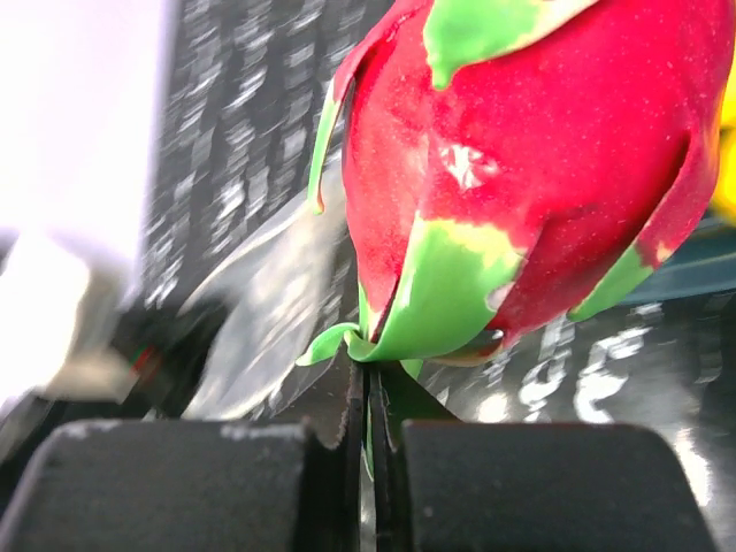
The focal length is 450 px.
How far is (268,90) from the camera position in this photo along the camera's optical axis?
1.808ft

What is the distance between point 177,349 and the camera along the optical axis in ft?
0.852

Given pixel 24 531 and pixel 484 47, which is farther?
pixel 484 47

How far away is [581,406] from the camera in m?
0.321

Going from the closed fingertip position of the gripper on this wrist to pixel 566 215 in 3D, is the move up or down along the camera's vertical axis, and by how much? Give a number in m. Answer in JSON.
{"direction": "up", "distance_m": 0.032}

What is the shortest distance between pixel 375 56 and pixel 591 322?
0.927ft

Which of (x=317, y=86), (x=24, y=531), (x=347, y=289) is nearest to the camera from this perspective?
(x=24, y=531)

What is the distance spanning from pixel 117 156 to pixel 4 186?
0.524ft

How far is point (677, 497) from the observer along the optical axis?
3.0cm

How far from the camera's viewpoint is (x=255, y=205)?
56.0 centimetres

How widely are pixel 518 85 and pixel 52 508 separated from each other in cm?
8.7

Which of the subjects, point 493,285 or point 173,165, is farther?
point 173,165

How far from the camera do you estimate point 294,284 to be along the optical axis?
1.680 ft

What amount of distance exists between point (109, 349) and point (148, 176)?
0.638 meters

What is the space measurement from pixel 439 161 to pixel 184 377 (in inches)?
9.25

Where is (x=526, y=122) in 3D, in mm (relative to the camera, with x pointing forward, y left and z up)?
(82, -28, 29)

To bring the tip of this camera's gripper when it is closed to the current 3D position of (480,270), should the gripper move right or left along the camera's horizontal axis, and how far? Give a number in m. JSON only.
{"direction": "right", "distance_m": 0.022}

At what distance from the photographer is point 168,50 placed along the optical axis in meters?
0.714

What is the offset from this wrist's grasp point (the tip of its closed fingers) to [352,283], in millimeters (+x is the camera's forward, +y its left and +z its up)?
(308, 19, 17)

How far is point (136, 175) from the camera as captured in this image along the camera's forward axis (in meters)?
0.752

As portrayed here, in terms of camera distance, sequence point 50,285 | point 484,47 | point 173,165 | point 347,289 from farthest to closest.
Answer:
point 173,165, point 347,289, point 50,285, point 484,47

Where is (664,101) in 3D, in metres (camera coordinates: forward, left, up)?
(0.084, -0.055, 0.034)

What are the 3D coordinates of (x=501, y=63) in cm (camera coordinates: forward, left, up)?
(8.2, -2.4, 4.0)

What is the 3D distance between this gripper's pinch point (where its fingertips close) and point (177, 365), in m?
0.158

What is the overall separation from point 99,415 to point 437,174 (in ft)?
0.618

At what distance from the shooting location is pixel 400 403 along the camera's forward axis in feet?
0.288

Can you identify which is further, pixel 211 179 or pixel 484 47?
pixel 211 179
